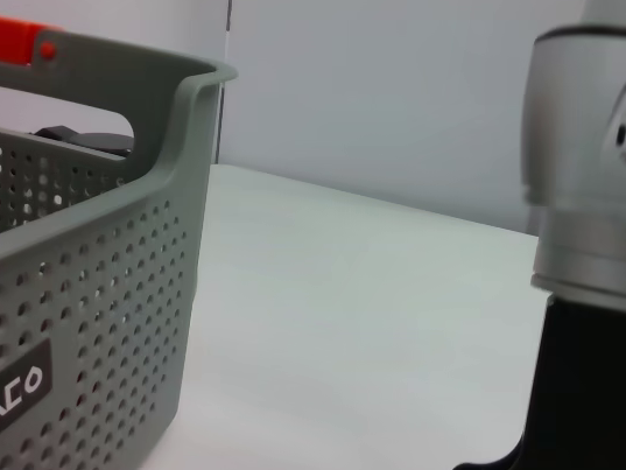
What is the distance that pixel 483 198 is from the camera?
2.817ft

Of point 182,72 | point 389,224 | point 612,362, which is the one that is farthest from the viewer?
point 389,224

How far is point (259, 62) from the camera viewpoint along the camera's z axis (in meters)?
0.867

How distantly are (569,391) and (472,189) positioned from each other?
0.659 m

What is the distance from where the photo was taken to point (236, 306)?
1.777ft

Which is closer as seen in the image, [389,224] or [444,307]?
[444,307]

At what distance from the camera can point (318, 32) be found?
83.7 centimetres

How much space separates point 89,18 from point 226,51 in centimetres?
23.6

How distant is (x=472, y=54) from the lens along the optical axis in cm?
80.6

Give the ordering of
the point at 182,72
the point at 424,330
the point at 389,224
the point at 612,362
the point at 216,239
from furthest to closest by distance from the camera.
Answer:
the point at 389,224, the point at 216,239, the point at 424,330, the point at 182,72, the point at 612,362

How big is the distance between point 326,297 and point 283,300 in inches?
1.49

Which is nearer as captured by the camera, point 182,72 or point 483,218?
point 182,72

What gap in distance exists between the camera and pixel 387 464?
0.386 meters

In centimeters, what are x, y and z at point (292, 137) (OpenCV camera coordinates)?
(-2.6, -12.3, 88.9)

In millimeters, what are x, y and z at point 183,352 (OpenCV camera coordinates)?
(-67, 62, 373)

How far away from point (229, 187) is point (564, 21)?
414 millimetres

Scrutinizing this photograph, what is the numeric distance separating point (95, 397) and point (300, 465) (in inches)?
5.29

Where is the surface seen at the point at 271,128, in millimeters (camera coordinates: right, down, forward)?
(-53, -134, 892)

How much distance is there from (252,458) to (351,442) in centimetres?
5.9

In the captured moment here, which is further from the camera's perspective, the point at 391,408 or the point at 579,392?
the point at 391,408

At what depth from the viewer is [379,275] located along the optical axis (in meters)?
0.635

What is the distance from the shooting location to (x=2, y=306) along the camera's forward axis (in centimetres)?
21.7

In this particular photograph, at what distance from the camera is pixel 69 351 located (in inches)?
10.14
